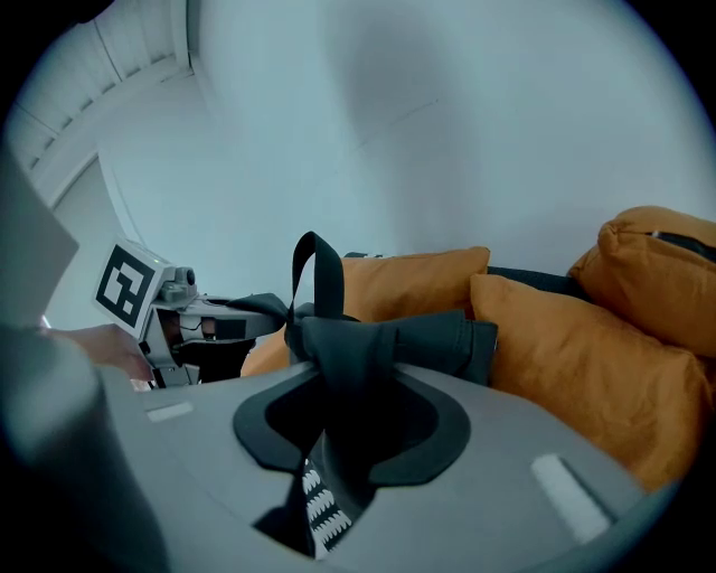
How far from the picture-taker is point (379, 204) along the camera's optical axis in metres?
0.405

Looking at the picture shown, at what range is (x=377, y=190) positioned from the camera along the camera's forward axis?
15.05 inches

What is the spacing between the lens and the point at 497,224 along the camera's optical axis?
0.749ft

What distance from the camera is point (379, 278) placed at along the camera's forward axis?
32.2cm

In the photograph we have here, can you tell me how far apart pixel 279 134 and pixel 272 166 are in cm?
22.0

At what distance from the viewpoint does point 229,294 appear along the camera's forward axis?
1174 millimetres

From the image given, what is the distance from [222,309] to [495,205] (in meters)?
0.394

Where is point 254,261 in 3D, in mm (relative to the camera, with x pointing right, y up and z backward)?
(-842, 175, -1238)

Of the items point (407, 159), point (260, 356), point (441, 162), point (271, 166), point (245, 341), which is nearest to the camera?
point (245, 341)

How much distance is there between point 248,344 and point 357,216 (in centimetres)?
44.7

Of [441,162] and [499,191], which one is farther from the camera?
[441,162]

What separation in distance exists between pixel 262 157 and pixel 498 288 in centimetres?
107.5

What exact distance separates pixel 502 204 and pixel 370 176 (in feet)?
0.947

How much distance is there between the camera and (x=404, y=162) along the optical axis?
28.6 centimetres

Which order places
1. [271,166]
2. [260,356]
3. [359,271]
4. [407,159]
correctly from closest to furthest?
[407,159] < [359,271] < [260,356] < [271,166]

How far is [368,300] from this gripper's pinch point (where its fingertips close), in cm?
22.7

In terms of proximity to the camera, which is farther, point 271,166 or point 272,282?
point 272,282

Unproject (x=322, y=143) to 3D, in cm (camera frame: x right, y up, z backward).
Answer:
(-10.3, 39.8, -39.8)

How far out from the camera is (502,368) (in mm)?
127

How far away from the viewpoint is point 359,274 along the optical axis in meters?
0.381

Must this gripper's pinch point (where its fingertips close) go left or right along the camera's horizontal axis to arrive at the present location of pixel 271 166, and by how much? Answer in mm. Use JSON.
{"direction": "left", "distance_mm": 429}

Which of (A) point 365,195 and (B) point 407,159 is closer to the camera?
(B) point 407,159

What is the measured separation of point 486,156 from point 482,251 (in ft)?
0.495

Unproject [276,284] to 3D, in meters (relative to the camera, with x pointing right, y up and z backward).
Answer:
(-0.701, -0.016, -1.367)

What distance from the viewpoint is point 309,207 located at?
2.262ft

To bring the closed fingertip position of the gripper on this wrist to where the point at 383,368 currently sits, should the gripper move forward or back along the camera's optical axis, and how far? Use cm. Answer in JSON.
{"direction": "back", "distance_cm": 2.1}

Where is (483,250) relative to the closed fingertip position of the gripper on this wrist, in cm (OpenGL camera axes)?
(16.6, 9.5, -7.7)
